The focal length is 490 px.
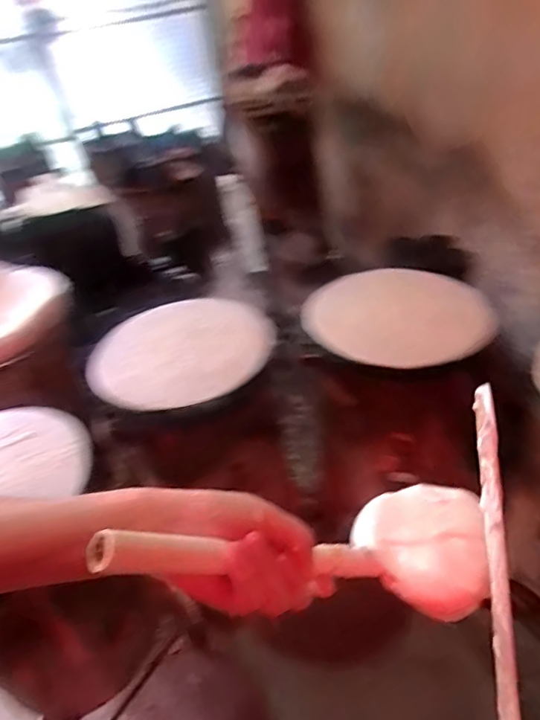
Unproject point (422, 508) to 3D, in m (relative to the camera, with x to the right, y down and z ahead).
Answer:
(0.130, 0.127, 0.415)

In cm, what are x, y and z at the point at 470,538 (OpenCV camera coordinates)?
(16.1, 14.3, 39.0)

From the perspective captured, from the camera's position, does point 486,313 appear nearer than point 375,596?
Yes

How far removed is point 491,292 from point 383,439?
111.8 cm

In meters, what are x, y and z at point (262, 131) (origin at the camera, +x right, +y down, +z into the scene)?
(-0.033, -1.057, 2.249)

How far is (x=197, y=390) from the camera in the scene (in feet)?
3.067

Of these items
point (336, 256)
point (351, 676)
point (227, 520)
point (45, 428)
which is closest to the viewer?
point (227, 520)

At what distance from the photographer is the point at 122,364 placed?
40.29 inches

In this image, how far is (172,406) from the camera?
36.49 inches

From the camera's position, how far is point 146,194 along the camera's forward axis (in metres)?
1.961

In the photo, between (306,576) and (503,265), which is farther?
(503,265)

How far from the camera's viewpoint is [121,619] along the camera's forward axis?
97.7 cm

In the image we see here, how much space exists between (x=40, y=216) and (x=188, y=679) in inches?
60.23

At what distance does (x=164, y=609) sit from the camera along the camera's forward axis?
1010mm

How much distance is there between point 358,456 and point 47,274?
975mm

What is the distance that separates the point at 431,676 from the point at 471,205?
155.0 centimetres

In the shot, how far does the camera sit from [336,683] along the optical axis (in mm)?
1247

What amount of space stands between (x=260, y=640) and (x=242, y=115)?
2.000 meters

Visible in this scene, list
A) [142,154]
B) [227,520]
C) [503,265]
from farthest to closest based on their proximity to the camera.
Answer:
[142,154], [503,265], [227,520]

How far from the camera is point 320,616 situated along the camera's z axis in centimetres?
135.3

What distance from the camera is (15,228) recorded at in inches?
71.48

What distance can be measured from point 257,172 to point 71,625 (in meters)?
2.309

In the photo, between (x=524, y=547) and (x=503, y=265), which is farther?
(x=503, y=265)
